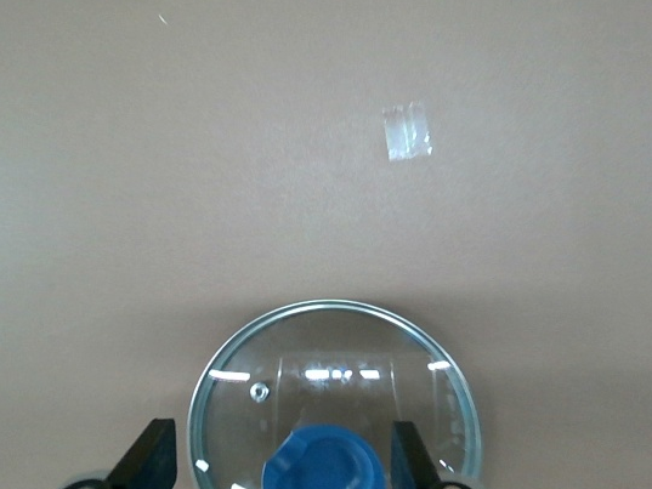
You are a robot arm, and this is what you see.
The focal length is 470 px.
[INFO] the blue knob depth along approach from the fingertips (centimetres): 6
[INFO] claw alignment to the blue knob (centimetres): 2 to the right and 5 down
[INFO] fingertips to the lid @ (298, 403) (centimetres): 12
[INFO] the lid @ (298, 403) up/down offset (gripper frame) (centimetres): 3 down
